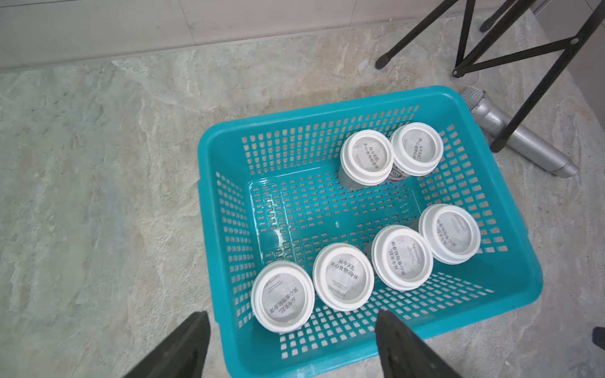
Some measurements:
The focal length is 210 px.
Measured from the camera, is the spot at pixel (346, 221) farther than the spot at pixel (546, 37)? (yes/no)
No.
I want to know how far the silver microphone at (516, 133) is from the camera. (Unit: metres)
The silver microphone at (516, 133) sits 0.359 m from the camera.
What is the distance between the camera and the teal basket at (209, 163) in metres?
Seen from the camera, the teal basket at (209, 163) lies at a depth of 0.235 m.
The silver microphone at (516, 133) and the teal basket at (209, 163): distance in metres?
The 3D distance between the silver microphone at (516, 133) and the teal basket at (209, 163) comes to 0.493 m.
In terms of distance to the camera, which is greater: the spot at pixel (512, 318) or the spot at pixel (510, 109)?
Between the spot at pixel (512, 318) and the spot at pixel (510, 109), the more distant from the lens is the spot at pixel (510, 109).
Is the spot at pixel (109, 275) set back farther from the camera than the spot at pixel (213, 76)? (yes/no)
No.
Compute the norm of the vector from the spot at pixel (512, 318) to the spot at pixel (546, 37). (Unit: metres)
The spot at pixel (512, 318) and the spot at pixel (546, 37) are 0.561 m apart.
